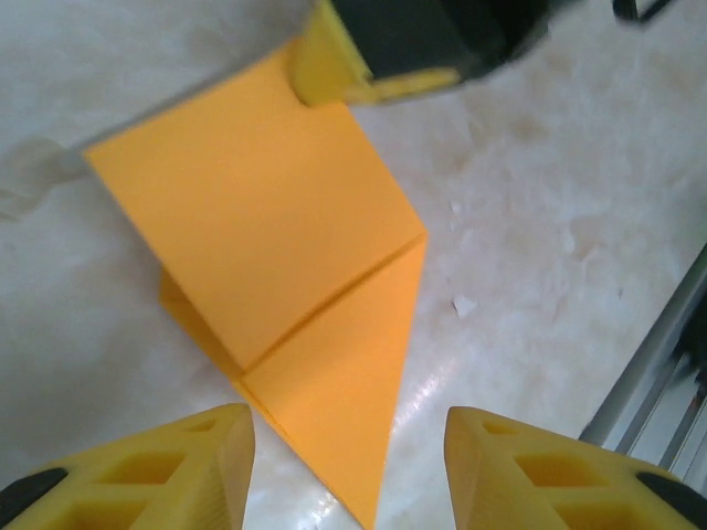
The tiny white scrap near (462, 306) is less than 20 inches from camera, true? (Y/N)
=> Y
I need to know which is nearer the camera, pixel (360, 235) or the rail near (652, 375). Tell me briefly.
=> Closer: pixel (360, 235)
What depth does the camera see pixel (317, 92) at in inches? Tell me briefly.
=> Approximately 6.6 inches.
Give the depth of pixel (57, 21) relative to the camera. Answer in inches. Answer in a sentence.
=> Its depth is about 7.9 inches.
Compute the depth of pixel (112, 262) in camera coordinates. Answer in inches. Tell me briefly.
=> Roughly 7.3 inches.
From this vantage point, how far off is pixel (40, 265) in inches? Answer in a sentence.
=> Its depth is about 7.0 inches.
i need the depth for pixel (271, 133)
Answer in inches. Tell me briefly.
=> 6.8 inches, roughly.
